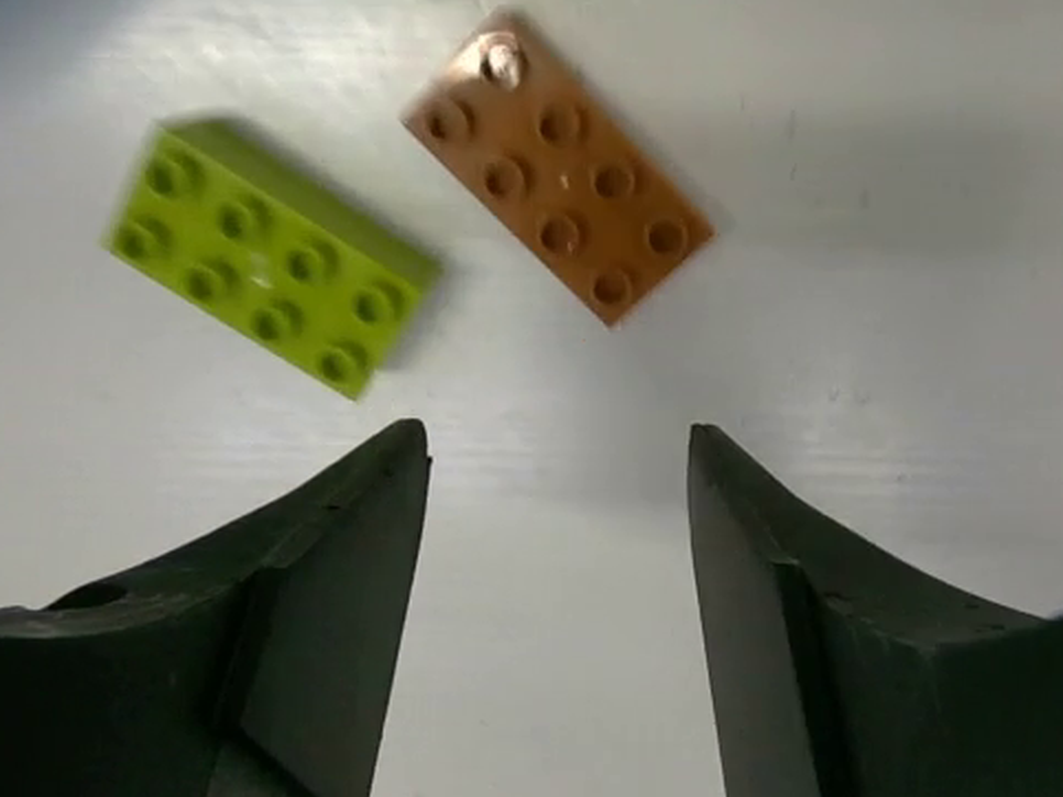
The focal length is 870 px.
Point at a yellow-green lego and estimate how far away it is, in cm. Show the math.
Position in the image: (223, 223)
Edge pixels: (142, 167), (401, 329)
Apparent size = sqrt((401 - 142)**2 + (329 - 167)**2) = 305 px
Physical size ~ 6.1 cm
Depth = focal length * physical size / apparent size = 870 * 6.1 / 305 = 17.4 cm
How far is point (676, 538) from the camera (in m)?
0.219
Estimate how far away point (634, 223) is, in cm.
18.3
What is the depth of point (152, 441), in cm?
22.0
